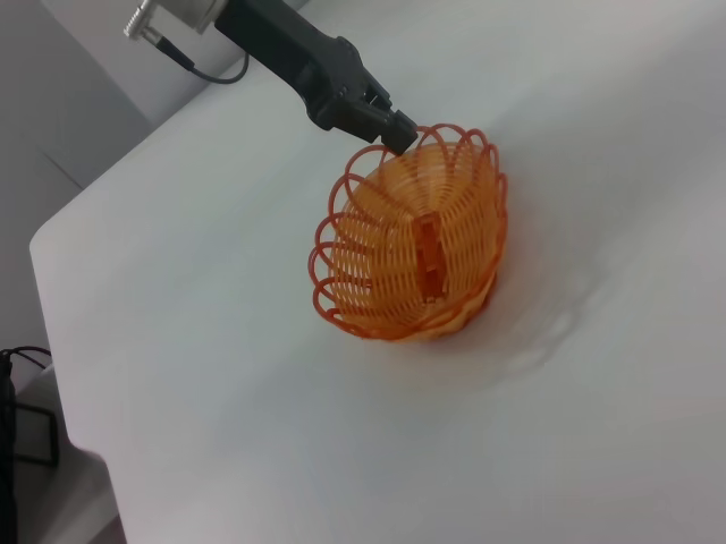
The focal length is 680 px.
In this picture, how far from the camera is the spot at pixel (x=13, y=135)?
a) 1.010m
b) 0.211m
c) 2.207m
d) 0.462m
a

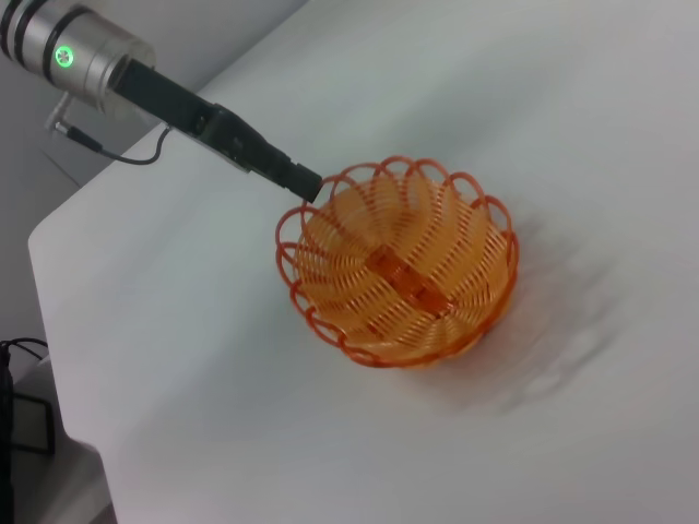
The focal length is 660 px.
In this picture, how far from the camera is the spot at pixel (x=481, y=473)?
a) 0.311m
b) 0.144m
a

